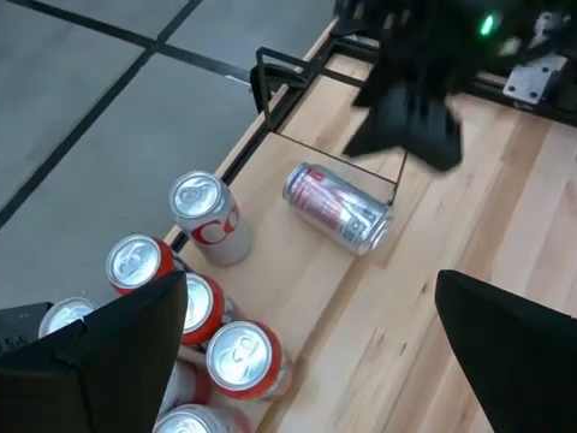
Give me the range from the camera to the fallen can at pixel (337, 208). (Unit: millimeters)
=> Roughly 437 mm from the viewpoint.
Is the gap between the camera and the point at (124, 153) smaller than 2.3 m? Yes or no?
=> yes
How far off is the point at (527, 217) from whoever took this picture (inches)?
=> About 20.4 in from the camera.
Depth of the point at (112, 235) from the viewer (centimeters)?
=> Somewhere near 154.5 cm.
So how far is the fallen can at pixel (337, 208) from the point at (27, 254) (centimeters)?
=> 159.9 cm or so.
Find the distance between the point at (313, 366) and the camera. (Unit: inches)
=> Looks like 18.3 in.
